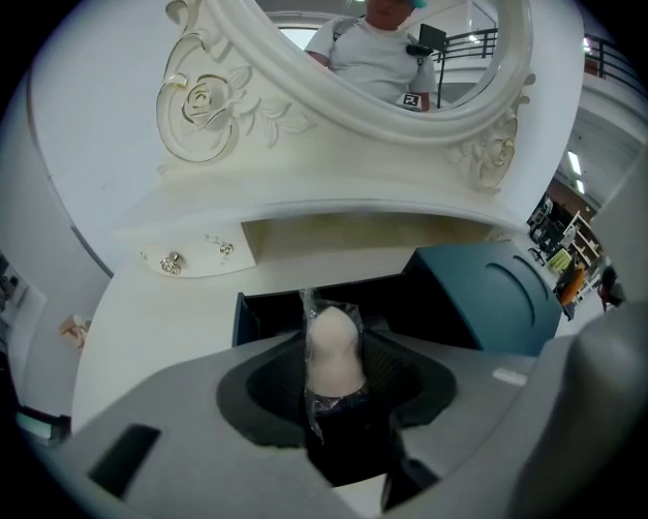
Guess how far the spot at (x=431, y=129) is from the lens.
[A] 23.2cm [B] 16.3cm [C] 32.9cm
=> B
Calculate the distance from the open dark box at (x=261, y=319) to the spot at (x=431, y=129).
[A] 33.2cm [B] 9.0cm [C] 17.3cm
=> A
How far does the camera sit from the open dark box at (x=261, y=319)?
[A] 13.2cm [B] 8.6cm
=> A
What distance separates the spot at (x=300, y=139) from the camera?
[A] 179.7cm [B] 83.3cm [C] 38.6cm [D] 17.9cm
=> D
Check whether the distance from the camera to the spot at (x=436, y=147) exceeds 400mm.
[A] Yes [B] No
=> B
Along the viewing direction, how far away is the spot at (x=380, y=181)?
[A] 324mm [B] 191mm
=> B
